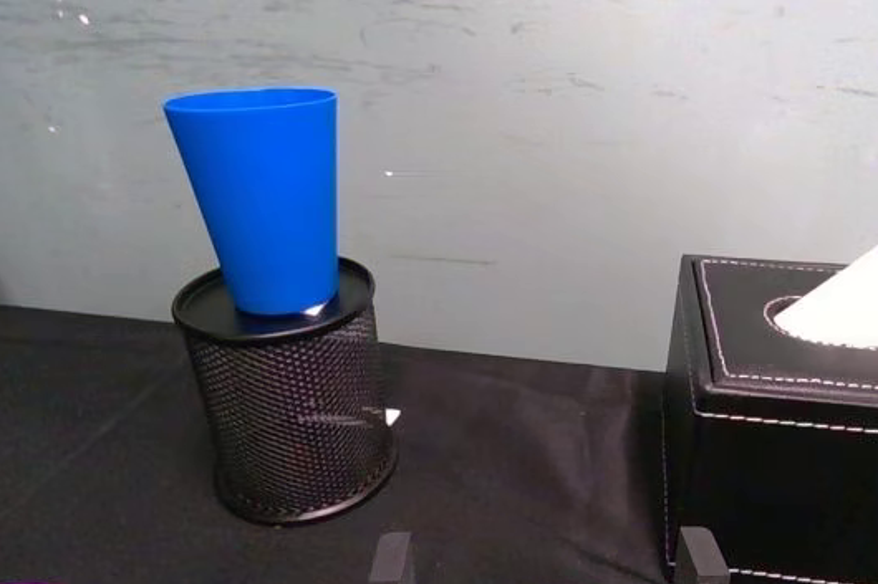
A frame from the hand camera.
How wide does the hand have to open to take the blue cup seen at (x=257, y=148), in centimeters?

5.0 centimeters.

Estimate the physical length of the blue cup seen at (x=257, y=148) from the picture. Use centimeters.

9.3 centimeters.

